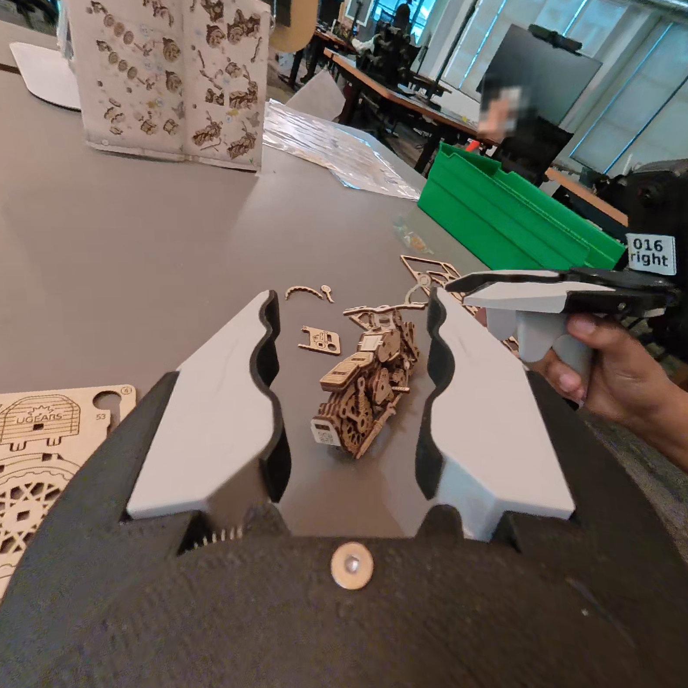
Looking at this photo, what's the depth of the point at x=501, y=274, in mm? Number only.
266
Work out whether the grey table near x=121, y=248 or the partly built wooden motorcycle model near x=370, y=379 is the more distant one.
grey table
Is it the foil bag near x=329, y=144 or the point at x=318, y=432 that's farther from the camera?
foil bag near x=329, y=144
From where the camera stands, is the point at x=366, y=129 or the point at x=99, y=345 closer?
point at x=99, y=345
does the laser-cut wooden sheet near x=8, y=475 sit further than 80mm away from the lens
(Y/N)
Y
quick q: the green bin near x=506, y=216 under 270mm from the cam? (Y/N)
N
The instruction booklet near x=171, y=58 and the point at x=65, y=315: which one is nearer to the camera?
point at x=65, y=315
